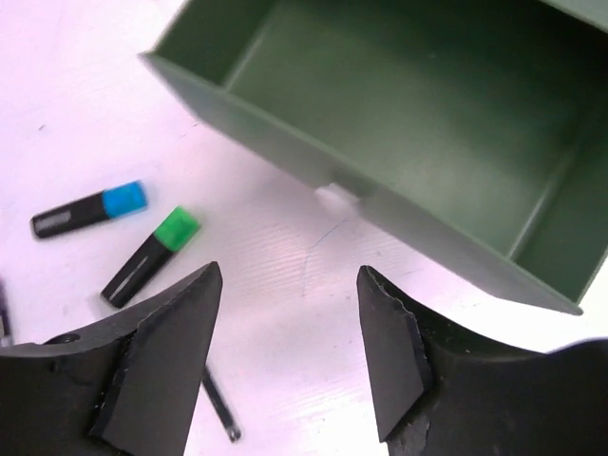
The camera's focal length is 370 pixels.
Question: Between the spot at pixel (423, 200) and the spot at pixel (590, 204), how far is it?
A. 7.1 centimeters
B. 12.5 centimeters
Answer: A

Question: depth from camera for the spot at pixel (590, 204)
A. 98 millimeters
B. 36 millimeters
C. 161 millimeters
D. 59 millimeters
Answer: C

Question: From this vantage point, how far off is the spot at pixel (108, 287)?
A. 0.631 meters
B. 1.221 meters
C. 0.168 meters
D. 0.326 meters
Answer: D

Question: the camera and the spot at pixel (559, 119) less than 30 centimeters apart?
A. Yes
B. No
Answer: A

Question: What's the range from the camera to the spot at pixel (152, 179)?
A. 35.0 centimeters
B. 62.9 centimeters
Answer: A

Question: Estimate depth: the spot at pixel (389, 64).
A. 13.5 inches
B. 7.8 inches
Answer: B

